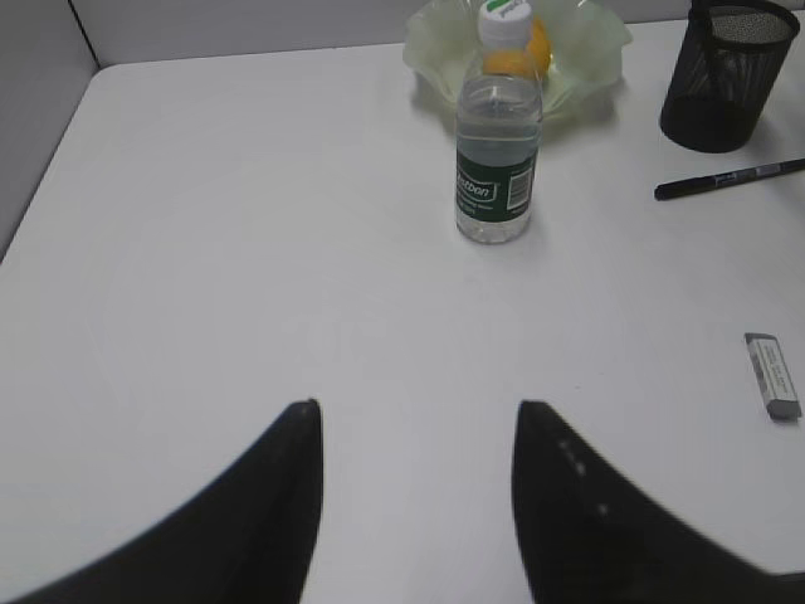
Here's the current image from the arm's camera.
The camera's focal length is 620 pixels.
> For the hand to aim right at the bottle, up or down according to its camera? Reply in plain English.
Go up.
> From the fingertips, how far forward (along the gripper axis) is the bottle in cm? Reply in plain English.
Estimated 31.1 cm.
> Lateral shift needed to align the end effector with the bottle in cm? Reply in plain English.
Roughly 5.7 cm right.
